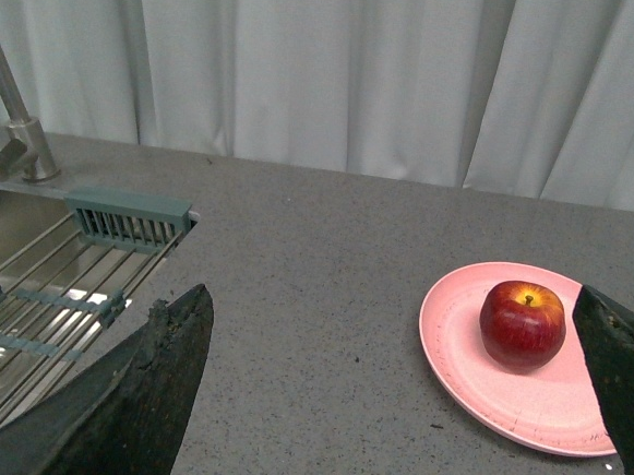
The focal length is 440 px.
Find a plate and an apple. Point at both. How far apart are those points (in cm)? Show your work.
Plate: pixel (543, 408), depth ≈ 39.1 cm
Apple: pixel (522, 313), depth ≈ 38.9 cm
Difference across the image ≈ 8.9 cm
Depth difference = 39.1 − 38.9 = 0.2 cm
Total distance = √(difference across the image² + depth difference²) = √(8.9² + 0.2²) = 8.9 cm
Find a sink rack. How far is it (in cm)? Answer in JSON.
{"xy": [79, 273], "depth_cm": 60.7}
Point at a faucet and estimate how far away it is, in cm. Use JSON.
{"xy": [25, 153], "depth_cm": 66.7}
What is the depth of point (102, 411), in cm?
6.3
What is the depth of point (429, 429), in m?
0.372
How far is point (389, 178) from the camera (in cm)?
76.1
